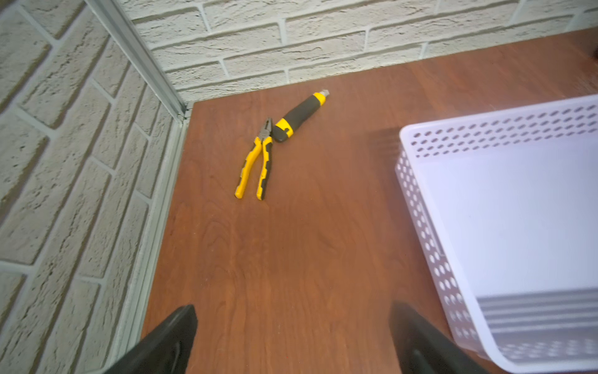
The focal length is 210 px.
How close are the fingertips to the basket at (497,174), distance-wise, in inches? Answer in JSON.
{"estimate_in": 15.4}
